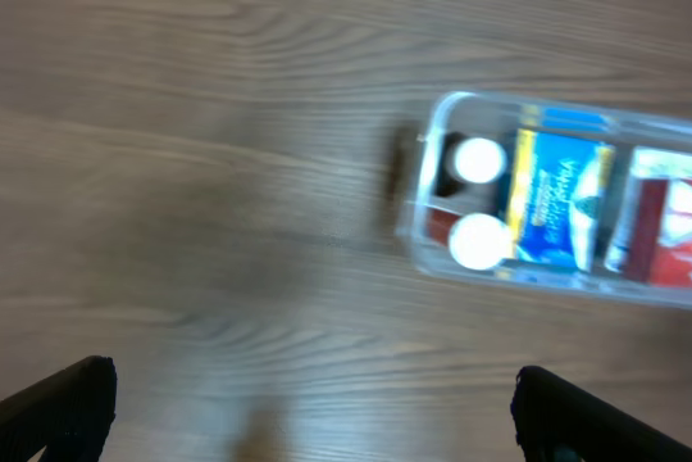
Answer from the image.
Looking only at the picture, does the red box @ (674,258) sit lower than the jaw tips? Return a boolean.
False.
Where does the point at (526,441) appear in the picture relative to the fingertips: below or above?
The point at (526,441) appears below the fingertips in the picture.
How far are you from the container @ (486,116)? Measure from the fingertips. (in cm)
29.3 cm in a straight line.
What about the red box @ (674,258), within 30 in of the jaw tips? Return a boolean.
True
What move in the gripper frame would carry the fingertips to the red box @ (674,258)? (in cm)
Move 29.0 cm to the right, 9.2 cm down and 21.8 cm forward.
